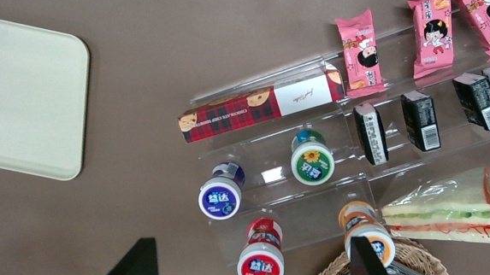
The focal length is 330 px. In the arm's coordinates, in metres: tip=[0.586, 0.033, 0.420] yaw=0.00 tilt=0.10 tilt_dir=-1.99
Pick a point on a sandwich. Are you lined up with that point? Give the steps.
Sandwich: pixel (457, 207)
Going straight down, the gripper lands at: (280, 114)
Gap right in the picture ≈ 0.201 m
Gap up in the picture ≈ -0.088 m
Picture right, in the arm's axes = (cos(yaw), sin(yaw)) = (cos(0.00), sin(0.00)) = (1.000, 0.000)
Picture up, in the arm's axes = (-sin(yaw), cos(yaw)) = (0.000, 1.000)
Move = gap right × picture right + gap up × picture up = 0.201 × (1.000, 0.000) + (-0.088) × (0.000, 1.000) = (0.201, -0.088) m
New position = tip + move = (0.586, 0.033) + (0.201, -0.088) = (0.787, -0.055) m
Length of the move = √(0.201² + (-0.088)²) = 0.219 m
Lined up (within 0.02 m)? 0.219 ≥ 0.02, so no
